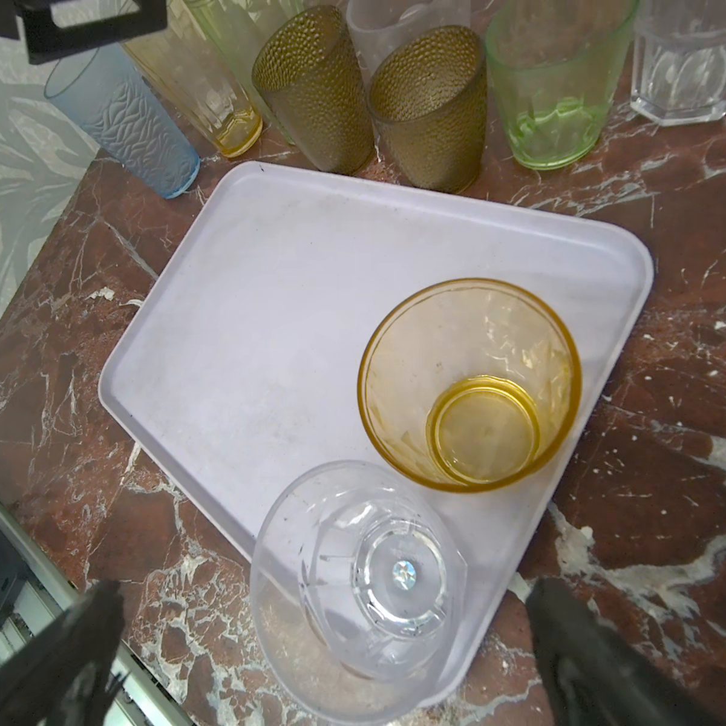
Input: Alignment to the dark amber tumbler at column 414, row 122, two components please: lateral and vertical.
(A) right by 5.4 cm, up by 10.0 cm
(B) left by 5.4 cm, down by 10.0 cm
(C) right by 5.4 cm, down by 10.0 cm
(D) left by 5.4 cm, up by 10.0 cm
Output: (A) right by 5.4 cm, up by 10.0 cm
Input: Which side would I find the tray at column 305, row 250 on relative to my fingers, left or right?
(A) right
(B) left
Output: (B) left
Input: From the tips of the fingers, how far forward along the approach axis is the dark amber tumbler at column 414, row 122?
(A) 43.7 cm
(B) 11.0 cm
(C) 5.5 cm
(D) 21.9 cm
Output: (D) 21.9 cm
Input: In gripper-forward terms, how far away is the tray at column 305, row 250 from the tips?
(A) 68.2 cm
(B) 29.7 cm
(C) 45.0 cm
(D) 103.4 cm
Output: (B) 29.7 cm
